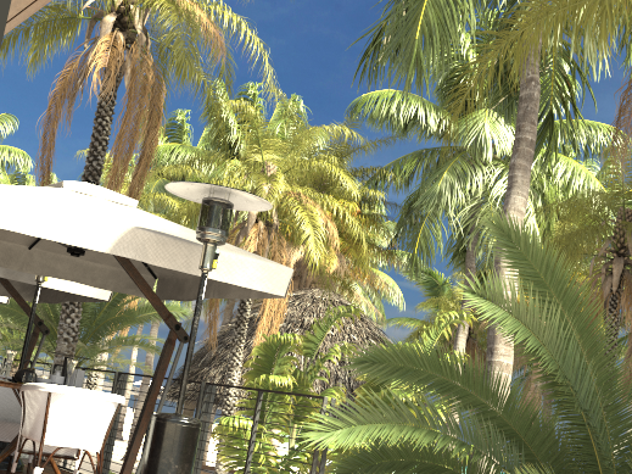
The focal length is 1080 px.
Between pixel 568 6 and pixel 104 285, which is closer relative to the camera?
pixel 104 285

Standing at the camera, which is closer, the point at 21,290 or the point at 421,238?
the point at 21,290

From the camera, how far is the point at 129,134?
69.4 ft

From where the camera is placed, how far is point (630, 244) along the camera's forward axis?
75.4 ft

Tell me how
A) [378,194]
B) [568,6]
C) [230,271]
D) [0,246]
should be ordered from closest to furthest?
[230,271]
[0,246]
[568,6]
[378,194]

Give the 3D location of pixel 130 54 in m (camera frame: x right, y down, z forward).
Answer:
(-3.75, -3.71, 22.16)

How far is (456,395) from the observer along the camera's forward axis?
803cm

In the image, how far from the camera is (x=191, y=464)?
662 centimetres

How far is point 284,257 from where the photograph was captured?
24.2 metres

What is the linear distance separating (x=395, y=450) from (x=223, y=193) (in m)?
2.88

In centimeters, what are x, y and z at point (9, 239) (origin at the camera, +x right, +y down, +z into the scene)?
(-254, 2, 902)

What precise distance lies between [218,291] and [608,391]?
3.13 meters

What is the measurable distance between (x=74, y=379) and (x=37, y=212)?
1648mm

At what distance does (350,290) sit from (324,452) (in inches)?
1189

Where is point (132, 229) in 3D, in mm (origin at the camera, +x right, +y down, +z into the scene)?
(-1204, -46, 7122)

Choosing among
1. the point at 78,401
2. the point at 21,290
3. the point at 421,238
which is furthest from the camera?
the point at 421,238

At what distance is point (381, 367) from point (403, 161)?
24914 millimetres

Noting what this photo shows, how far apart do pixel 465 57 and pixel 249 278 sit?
25369 millimetres

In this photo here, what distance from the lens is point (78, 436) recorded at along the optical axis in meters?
6.93

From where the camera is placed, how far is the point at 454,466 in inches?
330

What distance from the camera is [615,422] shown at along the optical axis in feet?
24.9

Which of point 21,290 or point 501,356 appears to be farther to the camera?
point 501,356

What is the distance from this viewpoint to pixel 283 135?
42890 mm
